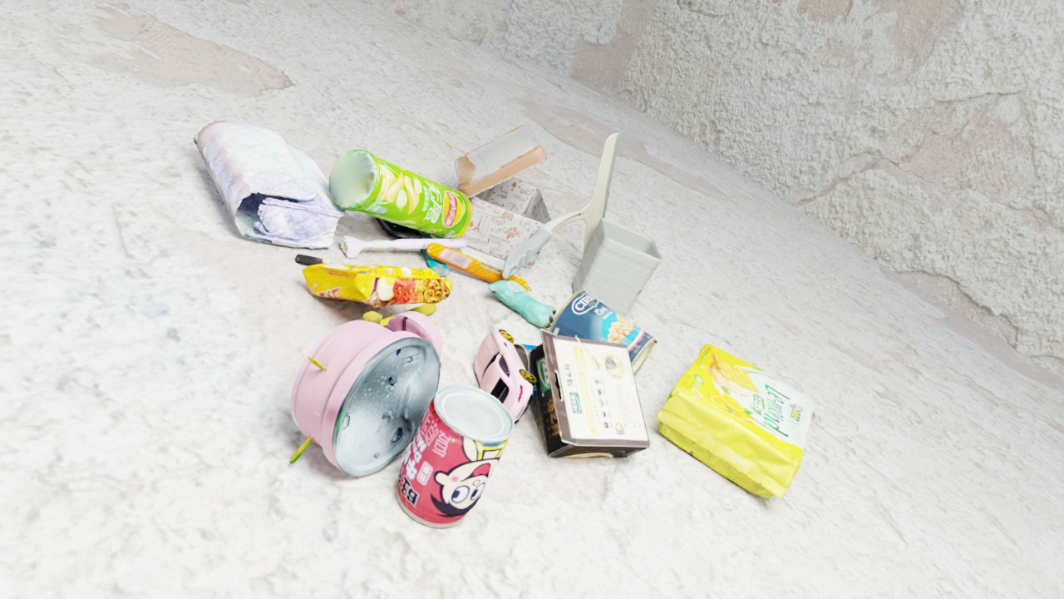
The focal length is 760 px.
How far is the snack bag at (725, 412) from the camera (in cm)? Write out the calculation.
Edge pixels: (672, 388), (800, 464)
Actual span across the view ≈ 17.9 cm
Span in pixels = √((800 - 672)² + (464 - 388)²) = 149 px
Distance from the camera = focal length × actual span / span in pixels = 760 × 17.9 / 149 = 91.3 cm
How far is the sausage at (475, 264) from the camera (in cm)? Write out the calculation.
Edge pixels: (425, 246), (527, 290)
Actual span across the view ≈ 14.7 cm
Span in pixels = √((527 - 425)² + (290 - 246)²) = 111 px
Distance from the camera = focal length × actual span / span in pixels = 760 × 14.7 / 111 = 100.6 cm
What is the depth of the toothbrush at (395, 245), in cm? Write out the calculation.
Edge pixels: (339, 244), (466, 246)
Actual span across the view ≈ 16.1 cm
Span in pixels = √((466 - 339)² + (246 - 244)²) = 127 px
Distance from the camera = focal length × actual span / span in pixels = 760 × 16.1 / 127 = 96.3 cm
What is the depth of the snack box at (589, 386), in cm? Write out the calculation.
Edge pixels: (589, 339), (589, 457)
Actual span across the view ≈ 11.7 cm
Span in pixels = 457 - 339 = 118 px
Distance from the camera = focal length × actual span / span in pixels = 760 × 11.7 / 118 = 75.4 cm
